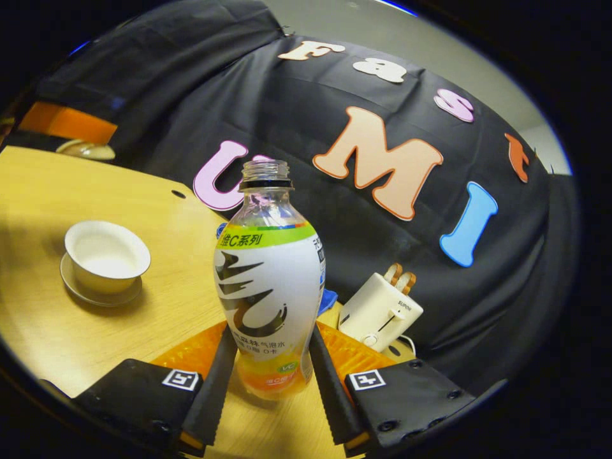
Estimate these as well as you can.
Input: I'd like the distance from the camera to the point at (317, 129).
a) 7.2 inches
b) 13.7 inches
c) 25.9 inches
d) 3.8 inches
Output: c
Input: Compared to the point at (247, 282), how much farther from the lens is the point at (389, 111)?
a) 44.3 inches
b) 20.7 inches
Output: b
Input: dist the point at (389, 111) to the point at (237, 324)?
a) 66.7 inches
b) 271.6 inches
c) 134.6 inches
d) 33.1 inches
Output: d
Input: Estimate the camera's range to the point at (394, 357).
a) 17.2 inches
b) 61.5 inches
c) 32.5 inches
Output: a
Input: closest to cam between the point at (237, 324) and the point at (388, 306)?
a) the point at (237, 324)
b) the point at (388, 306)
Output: a
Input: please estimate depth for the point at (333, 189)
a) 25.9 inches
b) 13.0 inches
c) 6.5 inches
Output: a
